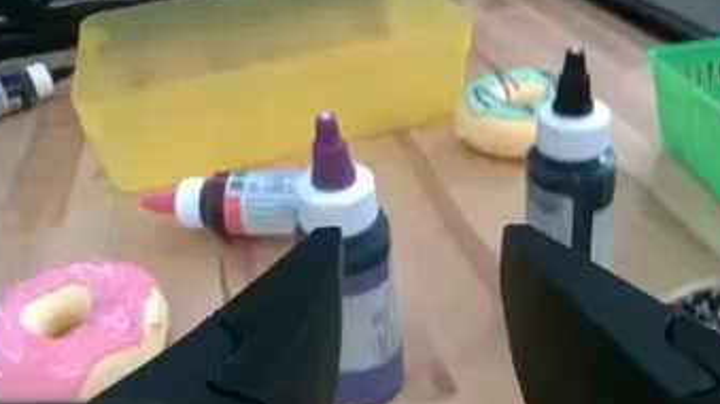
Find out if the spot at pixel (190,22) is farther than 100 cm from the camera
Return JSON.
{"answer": false}
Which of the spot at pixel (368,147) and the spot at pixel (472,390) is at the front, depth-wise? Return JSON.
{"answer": "spot at pixel (472,390)"}
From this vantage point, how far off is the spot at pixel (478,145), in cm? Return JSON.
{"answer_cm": 41.5}
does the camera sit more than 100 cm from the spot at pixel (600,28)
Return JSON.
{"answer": false}
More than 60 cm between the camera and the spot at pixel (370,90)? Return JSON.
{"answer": false}
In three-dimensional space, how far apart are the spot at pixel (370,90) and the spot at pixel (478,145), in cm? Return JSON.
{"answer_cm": 7.9}
